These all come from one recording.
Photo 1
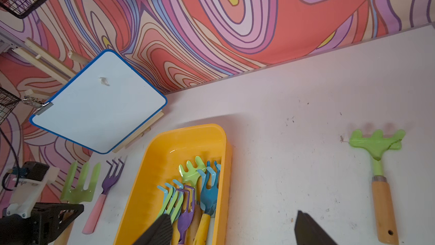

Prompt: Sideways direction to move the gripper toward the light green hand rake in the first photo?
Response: right

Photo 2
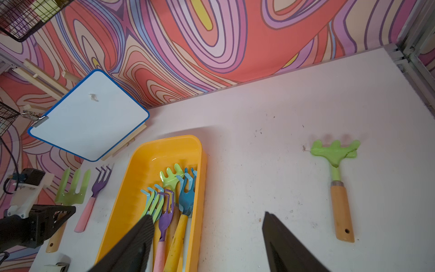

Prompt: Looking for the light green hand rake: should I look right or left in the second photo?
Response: right

